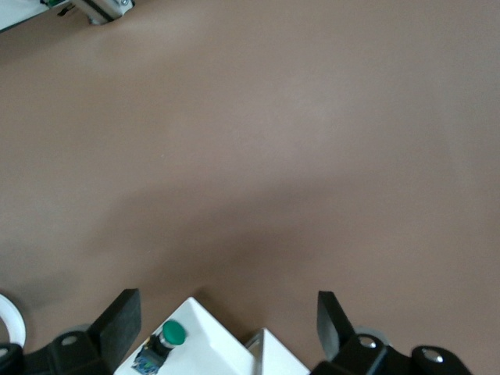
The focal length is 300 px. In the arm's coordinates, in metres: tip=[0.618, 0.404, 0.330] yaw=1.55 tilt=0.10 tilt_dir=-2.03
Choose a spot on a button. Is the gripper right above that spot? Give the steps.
Button: at (168, 338)
Where the gripper would land: (263, 210)
Gap right in the picture ≈ -0.127 m
Gap up in the picture ≈ -0.163 m
Picture right, in the arm's axes = (cos(yaw), sin(yaw)) = (cos(1.55), sin(1.55)) = (0.021, 1.000)
Picture up, in the arm's axes = (-sin(yaw), cos(yaw)) = (-1.000, 0.021)
Move = gap right × picture right + gap up × picture up = -0.127 × (0.021, 1.000) + (-0.163) × (-1.000, 0.021) = (0.160, -0.130) m
Goal = tip + move = (0.618, 0.404) + (0.160, -0.130) = (0.778, 0.274) m
Distance to move = √(0.160² + (-0.130)²) = 0.206 m
Lined up (within 0.02 m)? 0.206 ≥ 0.02, so no
